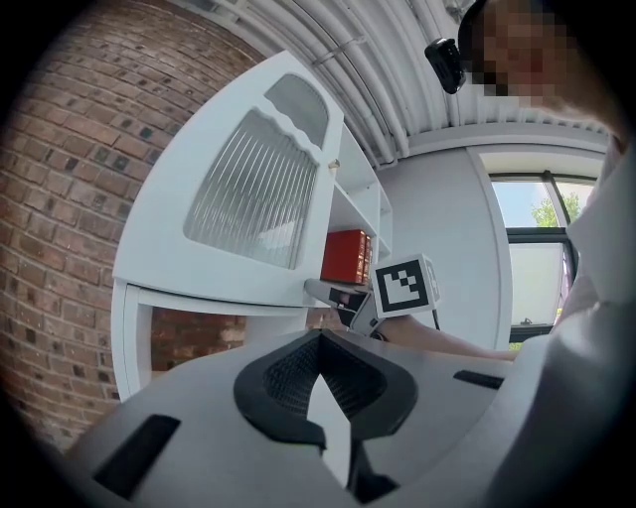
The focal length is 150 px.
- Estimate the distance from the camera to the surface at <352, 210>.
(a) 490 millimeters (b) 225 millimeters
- (a)
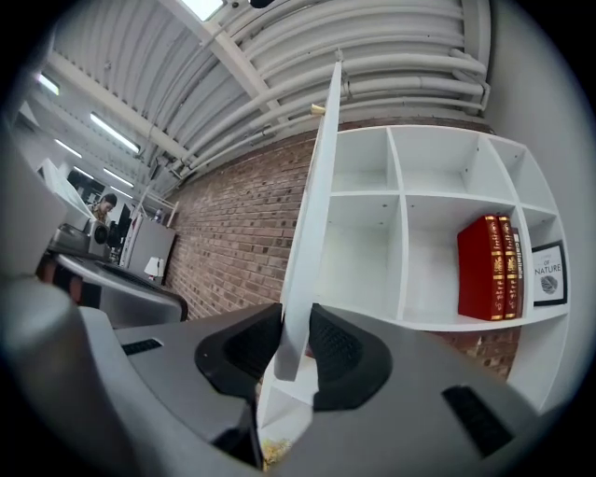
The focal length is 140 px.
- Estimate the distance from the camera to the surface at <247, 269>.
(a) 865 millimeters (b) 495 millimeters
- (a)
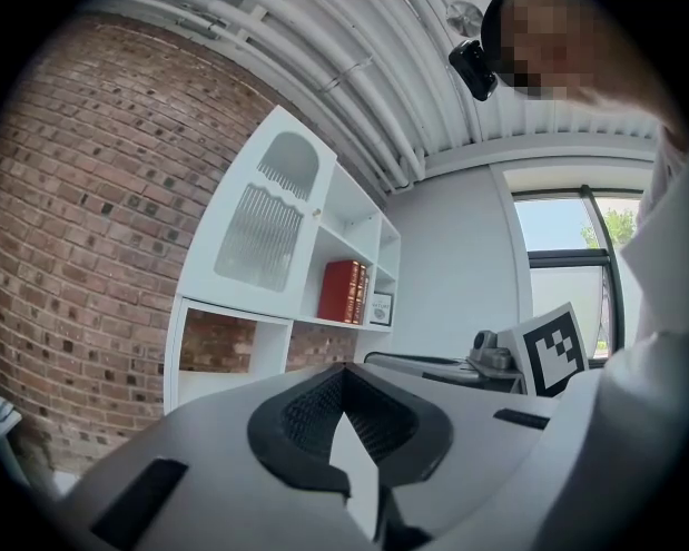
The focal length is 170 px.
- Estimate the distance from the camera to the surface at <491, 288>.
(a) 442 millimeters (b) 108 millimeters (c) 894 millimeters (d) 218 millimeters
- (c)
